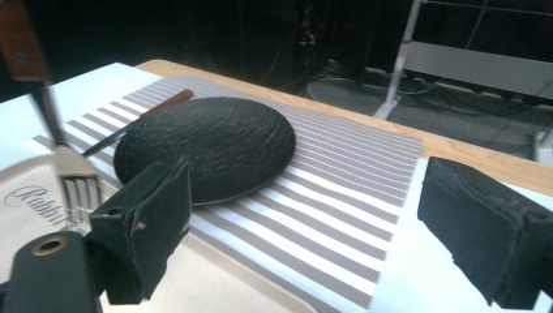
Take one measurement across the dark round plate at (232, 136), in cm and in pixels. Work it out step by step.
True size ≈ 19.8 cm
Opposite edges: (116, 151), (292, 151)
Size in pixels = 292 − 116 = 176 px
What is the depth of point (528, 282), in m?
0.062
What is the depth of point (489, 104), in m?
1.696
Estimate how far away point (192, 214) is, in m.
0.276
